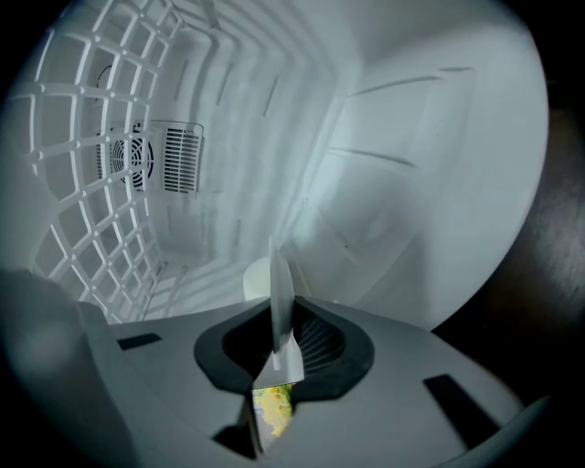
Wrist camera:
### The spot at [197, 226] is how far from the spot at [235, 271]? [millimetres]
~108 millimetres

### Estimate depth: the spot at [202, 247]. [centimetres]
~22 centimetres

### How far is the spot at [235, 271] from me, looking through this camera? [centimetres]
~25 centimetres

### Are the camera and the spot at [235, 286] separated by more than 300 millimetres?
No

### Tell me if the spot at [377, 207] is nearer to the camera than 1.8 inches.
No

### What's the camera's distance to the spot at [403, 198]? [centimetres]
~6 centimetres

